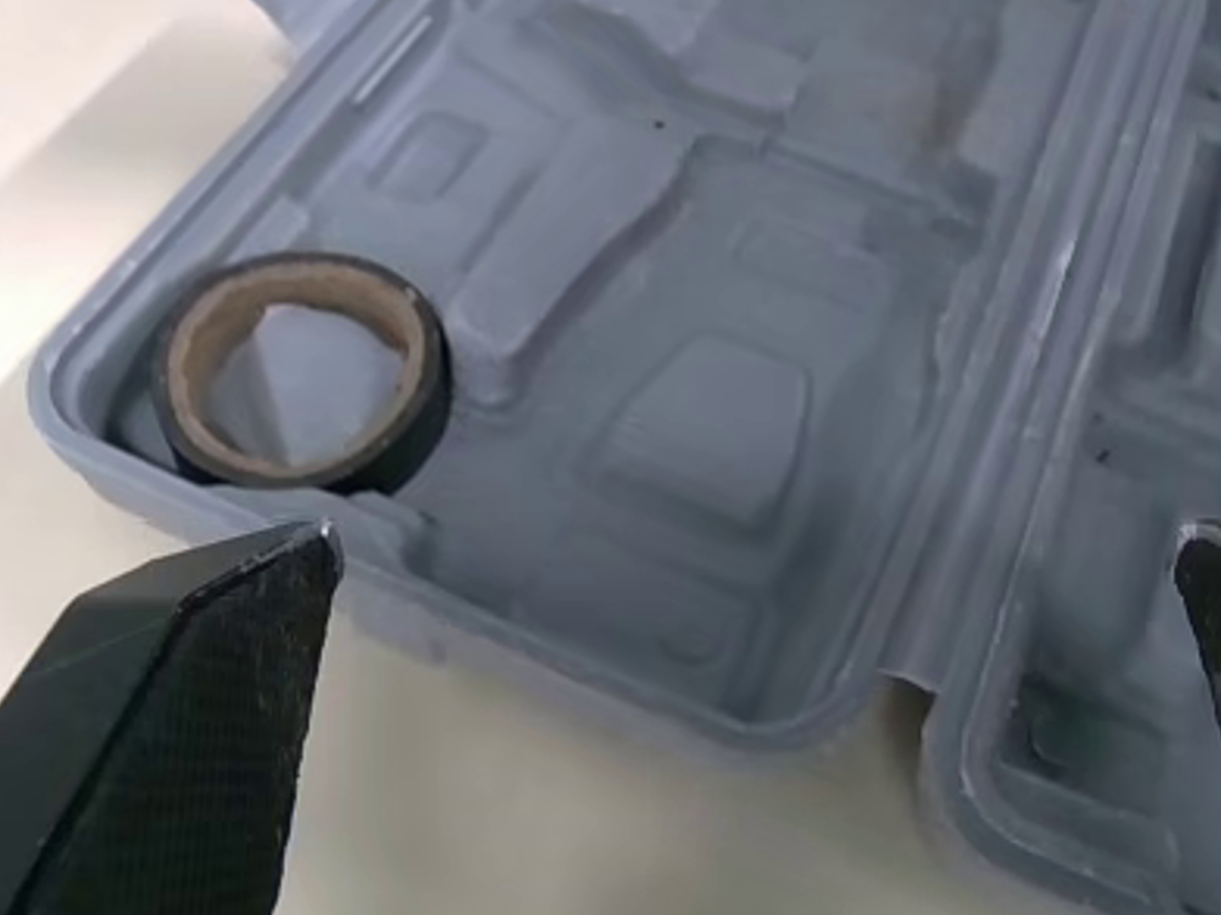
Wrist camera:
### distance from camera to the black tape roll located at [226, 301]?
About 18.4 cm.

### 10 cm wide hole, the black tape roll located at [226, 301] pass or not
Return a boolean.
true

